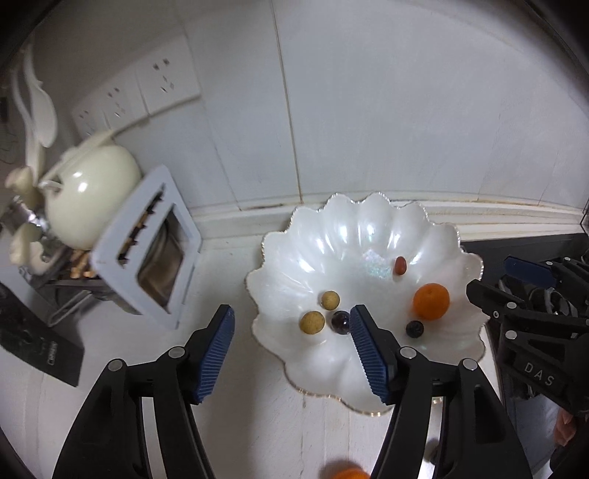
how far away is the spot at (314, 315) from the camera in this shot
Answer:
It's about 24.6 centimetres away.
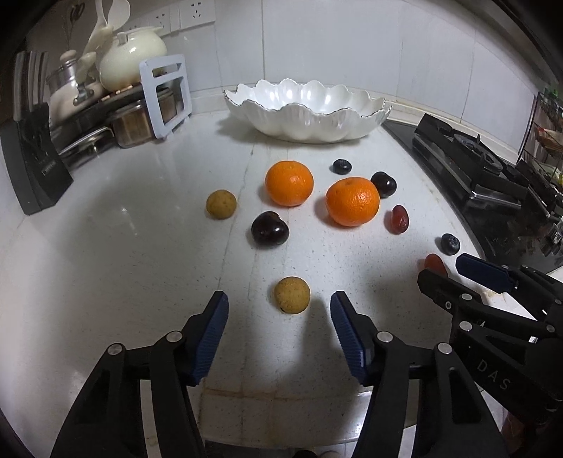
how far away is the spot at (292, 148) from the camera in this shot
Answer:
It's about 28.9 centimetres away.
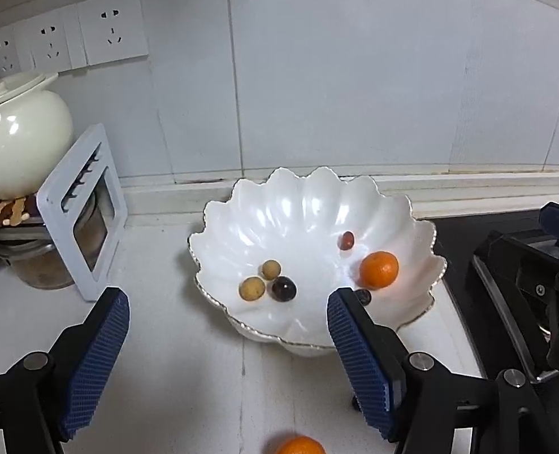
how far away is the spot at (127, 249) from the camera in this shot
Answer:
It's about 45.9 centimetres away.
